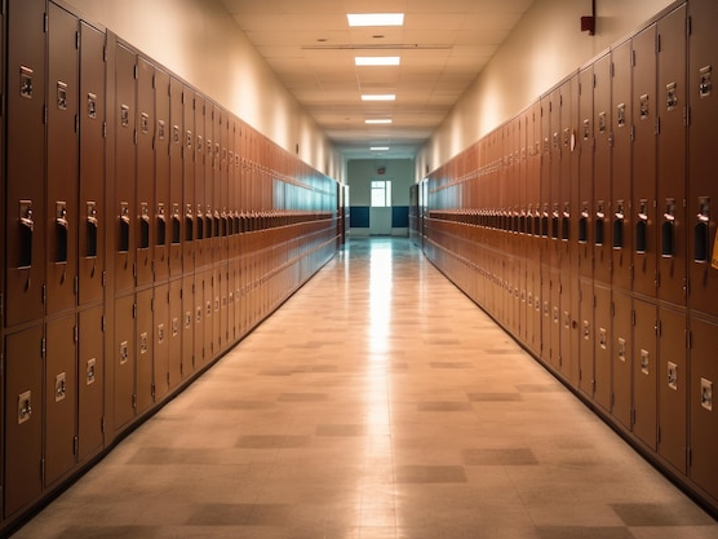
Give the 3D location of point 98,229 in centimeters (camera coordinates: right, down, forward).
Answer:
(-136, -21, 437)

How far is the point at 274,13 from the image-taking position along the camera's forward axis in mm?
9101

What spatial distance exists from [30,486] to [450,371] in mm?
4189

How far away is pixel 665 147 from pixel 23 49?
9.59ft

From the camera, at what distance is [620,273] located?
4796 millimetres

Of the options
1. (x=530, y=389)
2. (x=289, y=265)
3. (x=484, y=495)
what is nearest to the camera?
(x=484, y=495)

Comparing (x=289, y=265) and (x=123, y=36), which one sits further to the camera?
(x=289, y=265)

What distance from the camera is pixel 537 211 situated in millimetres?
7311

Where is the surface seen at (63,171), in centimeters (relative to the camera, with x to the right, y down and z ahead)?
(-136, -45, 385)

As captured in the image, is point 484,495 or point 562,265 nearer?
point 484,495

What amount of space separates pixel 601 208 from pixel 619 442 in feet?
4.75

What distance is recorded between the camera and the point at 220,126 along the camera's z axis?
759 cm

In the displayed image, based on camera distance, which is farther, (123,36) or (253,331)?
(253,331)

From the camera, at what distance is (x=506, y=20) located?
30.8 ft

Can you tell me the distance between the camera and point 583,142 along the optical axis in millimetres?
5667

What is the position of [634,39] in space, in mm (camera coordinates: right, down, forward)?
(1495, -1246, 4465)

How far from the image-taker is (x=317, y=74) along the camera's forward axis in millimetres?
13127

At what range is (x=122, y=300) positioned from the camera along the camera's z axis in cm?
479

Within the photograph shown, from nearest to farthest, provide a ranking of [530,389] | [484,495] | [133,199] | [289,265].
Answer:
[484,495] < [133,199] < [530,389] < [289,265]

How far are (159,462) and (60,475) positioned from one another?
703 millimetres

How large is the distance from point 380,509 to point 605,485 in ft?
3.79

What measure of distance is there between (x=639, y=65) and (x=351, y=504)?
2708 millimetres

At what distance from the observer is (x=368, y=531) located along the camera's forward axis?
3455 millimetres
